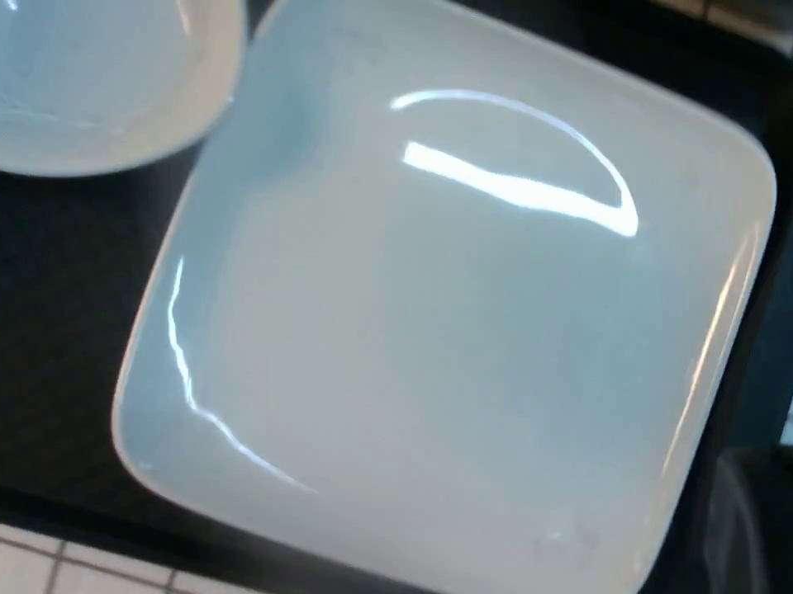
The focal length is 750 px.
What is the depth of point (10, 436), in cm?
31.2
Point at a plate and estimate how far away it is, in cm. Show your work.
Position in the image: (442, 310)
Endpoints: (178, 206), (713, 397)
Apparent size = √((713 − 178)² + (397 − 206)²) = 568 px
Real size ≈ 24.2 cm
Distance = focal length × real size / apparent size = 750 × 24.2 / 568 = 32.0 cm
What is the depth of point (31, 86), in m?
0.313
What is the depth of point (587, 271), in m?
0.334
